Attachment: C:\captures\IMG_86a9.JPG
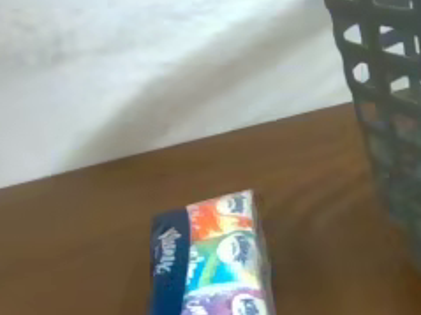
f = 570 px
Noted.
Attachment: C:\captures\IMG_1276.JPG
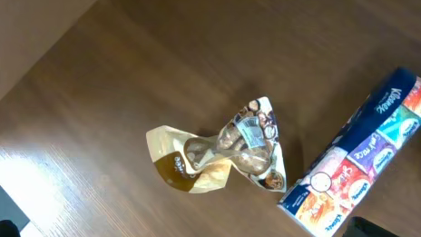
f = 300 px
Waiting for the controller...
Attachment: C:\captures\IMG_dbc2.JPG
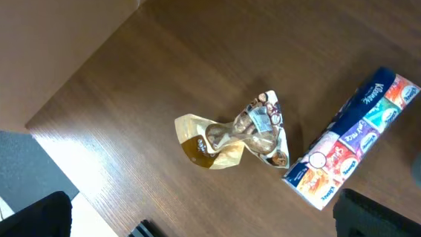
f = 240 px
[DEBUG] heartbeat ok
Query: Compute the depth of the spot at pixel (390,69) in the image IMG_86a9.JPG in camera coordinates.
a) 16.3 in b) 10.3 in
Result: b) 10.3 in
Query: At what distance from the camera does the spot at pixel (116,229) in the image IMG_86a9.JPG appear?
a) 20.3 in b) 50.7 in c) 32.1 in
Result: a) 20.3 in
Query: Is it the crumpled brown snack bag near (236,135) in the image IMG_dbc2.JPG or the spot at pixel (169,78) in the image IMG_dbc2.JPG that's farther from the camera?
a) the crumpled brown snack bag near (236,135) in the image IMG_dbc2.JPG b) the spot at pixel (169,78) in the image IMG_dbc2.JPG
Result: b) the spot at pixel (169,78) in the image IMG_dbc2.JPG
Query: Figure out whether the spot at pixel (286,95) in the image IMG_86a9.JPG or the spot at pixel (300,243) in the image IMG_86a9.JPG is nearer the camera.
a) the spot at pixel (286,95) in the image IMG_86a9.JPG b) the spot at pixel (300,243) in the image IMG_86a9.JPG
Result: b) the spot at pixel (300,243) in the image IMG_86a9.JPG
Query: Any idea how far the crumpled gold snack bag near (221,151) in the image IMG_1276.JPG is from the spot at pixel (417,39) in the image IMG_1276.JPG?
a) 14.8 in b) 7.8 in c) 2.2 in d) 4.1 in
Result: a) 14.8 in
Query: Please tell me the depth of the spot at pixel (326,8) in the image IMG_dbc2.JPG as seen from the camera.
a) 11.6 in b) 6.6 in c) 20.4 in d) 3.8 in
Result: c) 20.4 in
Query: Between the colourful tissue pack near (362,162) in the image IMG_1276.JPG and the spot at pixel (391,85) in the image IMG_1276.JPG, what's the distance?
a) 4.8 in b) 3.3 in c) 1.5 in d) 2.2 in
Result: a) 4.8 in
